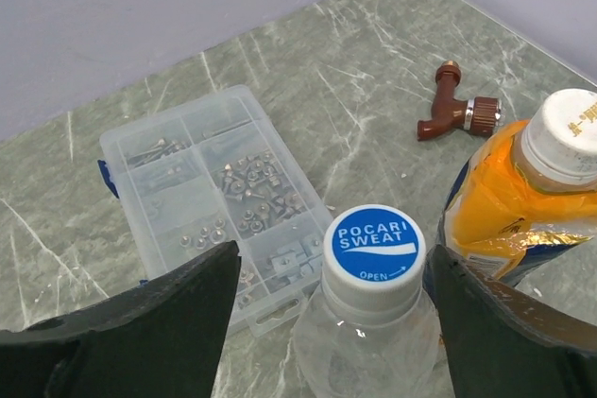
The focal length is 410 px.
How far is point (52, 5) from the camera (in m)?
0.347
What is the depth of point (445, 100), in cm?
41.4
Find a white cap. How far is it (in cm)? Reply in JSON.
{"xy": [575, 134], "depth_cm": 13.3}
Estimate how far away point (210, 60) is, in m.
0.459
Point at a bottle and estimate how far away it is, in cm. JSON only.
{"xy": [530, 203], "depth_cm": 15.3}
